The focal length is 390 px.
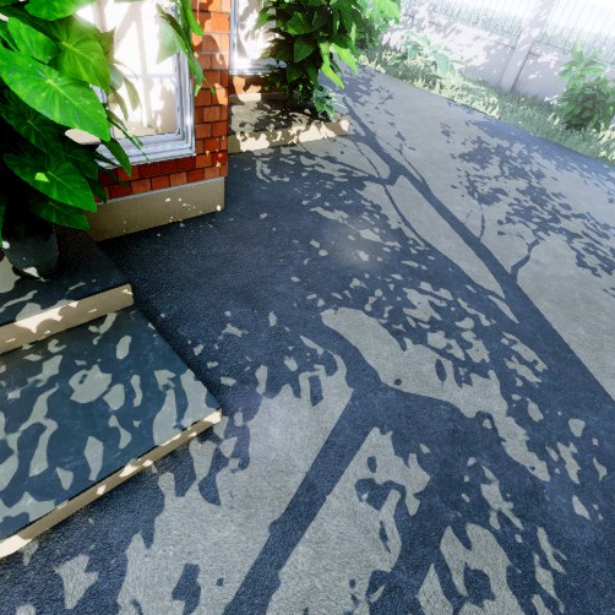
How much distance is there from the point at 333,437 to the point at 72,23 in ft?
7.05

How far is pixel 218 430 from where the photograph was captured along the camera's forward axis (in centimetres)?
222

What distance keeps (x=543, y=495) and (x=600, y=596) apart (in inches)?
19.5

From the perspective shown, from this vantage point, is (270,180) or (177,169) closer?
(177,169)

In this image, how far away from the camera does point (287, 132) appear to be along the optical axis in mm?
5494

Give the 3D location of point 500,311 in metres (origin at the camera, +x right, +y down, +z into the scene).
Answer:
(1.75, 0.04, 3.49)

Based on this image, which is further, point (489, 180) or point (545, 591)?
point (489, 180)

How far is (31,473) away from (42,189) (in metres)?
1.24

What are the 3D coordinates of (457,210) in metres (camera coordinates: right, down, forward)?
(1.90, -1.22, 4.94)

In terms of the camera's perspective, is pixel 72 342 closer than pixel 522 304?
Yes

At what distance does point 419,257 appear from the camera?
13.0 ft

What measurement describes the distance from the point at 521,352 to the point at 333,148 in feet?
13.2

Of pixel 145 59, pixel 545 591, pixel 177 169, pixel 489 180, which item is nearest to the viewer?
pixel 545 591

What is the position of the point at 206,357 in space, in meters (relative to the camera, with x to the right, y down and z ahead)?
(-0.66, 0.33, 2.60)

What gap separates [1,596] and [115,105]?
4.74 meters

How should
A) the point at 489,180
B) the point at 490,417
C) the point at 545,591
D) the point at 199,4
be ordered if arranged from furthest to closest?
1. the point at 489,180
2. the point at 199,4
3. the point at 490,417
4. the point at 545,591

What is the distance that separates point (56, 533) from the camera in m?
1.74

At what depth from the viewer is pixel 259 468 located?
2.09m

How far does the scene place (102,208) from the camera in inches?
125

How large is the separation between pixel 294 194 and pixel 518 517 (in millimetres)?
3691

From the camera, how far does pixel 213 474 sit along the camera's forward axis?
2.03 meters

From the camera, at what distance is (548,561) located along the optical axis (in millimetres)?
1949

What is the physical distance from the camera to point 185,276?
3167 mm
